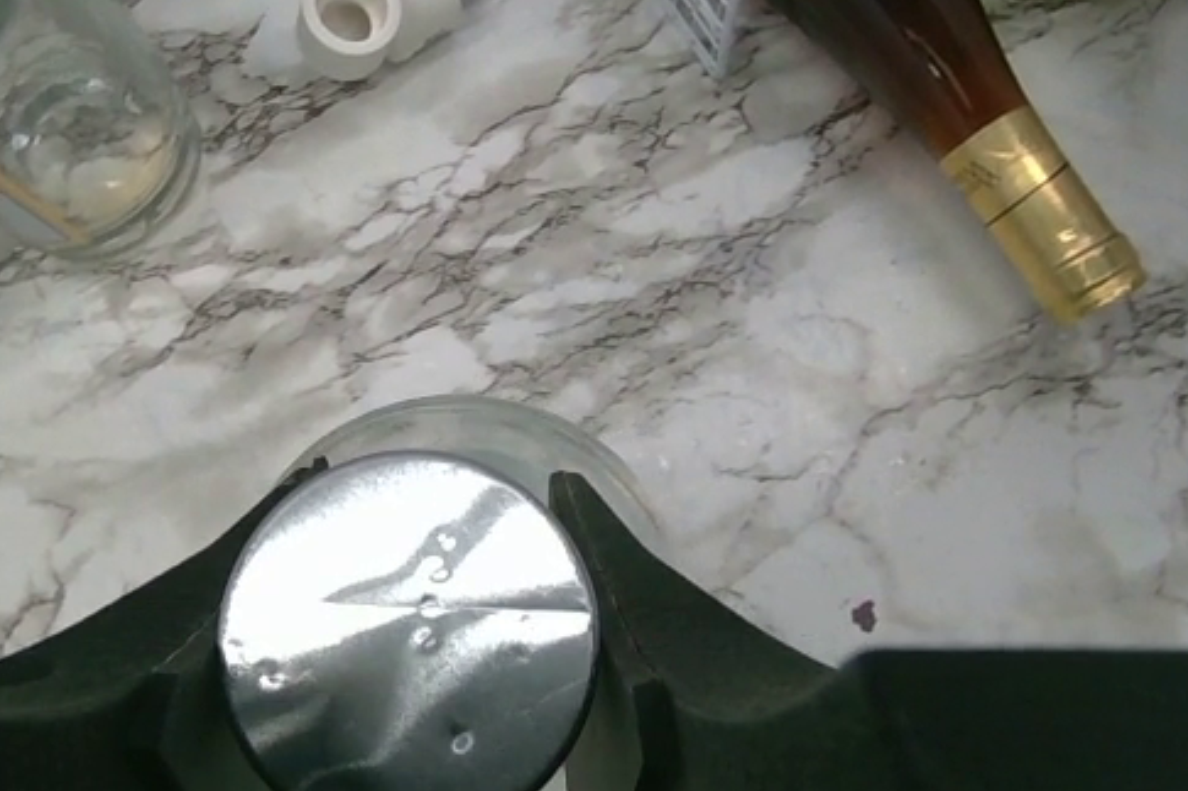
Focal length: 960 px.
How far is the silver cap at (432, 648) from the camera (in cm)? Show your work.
True size ~ 3.4 cm
Endpoints: (221, 648), (596, 648)
Size in pixels = 596 - 221 = 375 px
Depth = focal length * true size / size in pixels = 960 * 3.4 / 375 = 8.7 cm
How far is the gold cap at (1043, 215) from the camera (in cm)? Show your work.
True size ~ 6.2 cm
Endpoints: (982, 130), (1108, 305)
Size in pixels = sqrt((1108 - 982)**2 + (305 - 130)**2) = 216 px
Depth = focal length * true size / size in pixels = 960 * 6.2 / 216 = 27.6 cm
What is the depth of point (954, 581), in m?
0.301
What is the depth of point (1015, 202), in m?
0.284
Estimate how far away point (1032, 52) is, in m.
0.341
